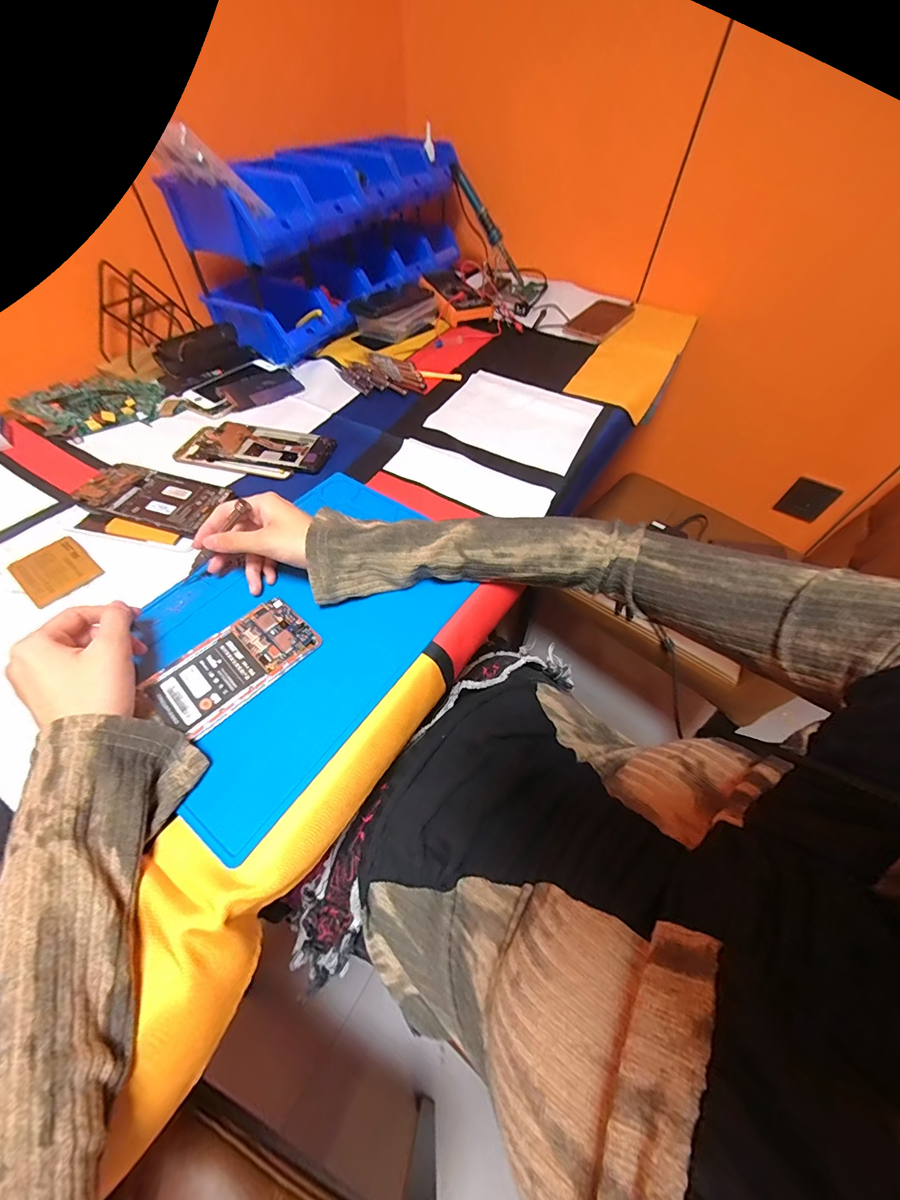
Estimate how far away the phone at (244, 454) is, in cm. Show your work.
Edges: (187, 440), (326, 461)
Actual span across the line of sight ~ 17.3 cm
Apparent span = sqrt((326 - 187)**2 + (461 - 440)**2) = 141 px
Focal length ~ 400 px
Distance = focal length * actual span / apparent span = 400 * 17.3 / 141 = 49.1 cm
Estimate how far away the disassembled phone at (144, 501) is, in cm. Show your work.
Edges: (73, 494), (234, 498)
Actual span across the line of sight ~ 17.4 cm
Apparent span = sqrt((234 - 73)**2 + (498 - 494)**2) = 161 px
Distance = focal length * actual span / apparent span = 400 * 17.4 / 161 = 43.2 cm
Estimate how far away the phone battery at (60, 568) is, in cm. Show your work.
Edges: (22, 590), (89, 554)
Actual span across the line of sight ~ 7.1 cm
Apparent span = sqrt((89 - 22)**2 + (590 - 554)**2) = 76 px
Distance = focal length * actual span / apparent span = 400 * 7.1 / 76 = 37.4 cm
